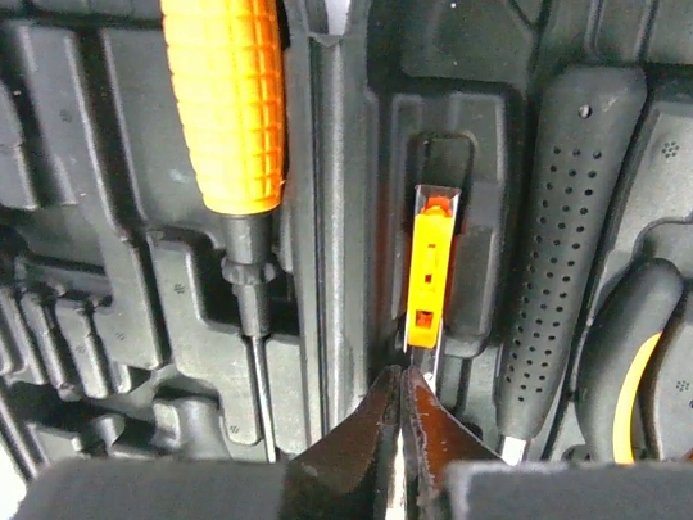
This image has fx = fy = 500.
[request] Approach-axis distance from fingertips to the black dotted grip at [592, 105], please. (in inches) Leave out the unit.
[reply] 0.9
[request] Gripper needs to go left or right to reach the small screwdriver at [223, 41]?
[reply] left
[request] Camera view: the black dotted grip at [592, 105] left or right of the gripper?
[reply] right
[request] How much approach distance remains between the fingertips and the tool case at [620, 140], in inches? Leave out the unit.
[reply] 0.8
[request] For the tool case at [620, 140], what's the left/right correction for the gripper, in inches? Leave out the unit. Use signs: + is left.
[reply] -1.9
